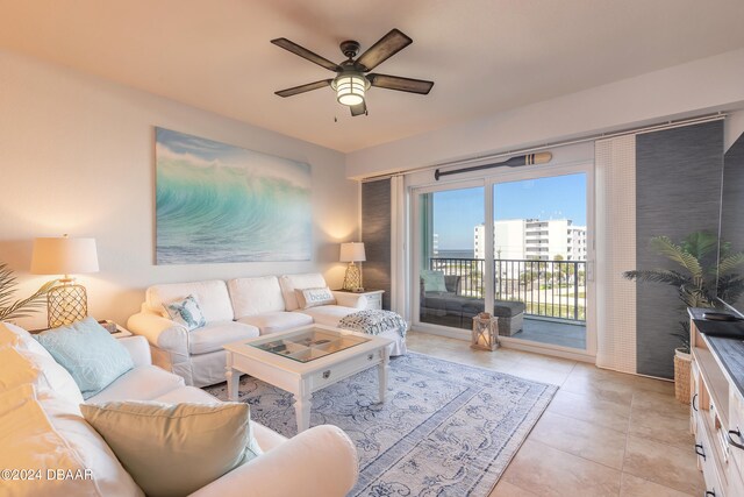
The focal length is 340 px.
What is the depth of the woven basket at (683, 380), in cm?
251.8
